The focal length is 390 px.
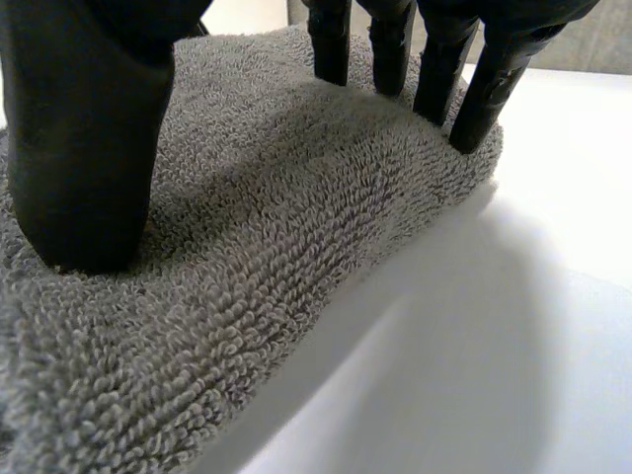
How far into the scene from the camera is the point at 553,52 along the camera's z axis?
557 mm

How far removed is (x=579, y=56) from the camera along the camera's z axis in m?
0.539

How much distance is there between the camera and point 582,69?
542 mm

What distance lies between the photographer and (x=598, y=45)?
1.713 feet

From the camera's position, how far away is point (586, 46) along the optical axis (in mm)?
531

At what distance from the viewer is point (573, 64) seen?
1.797 feet
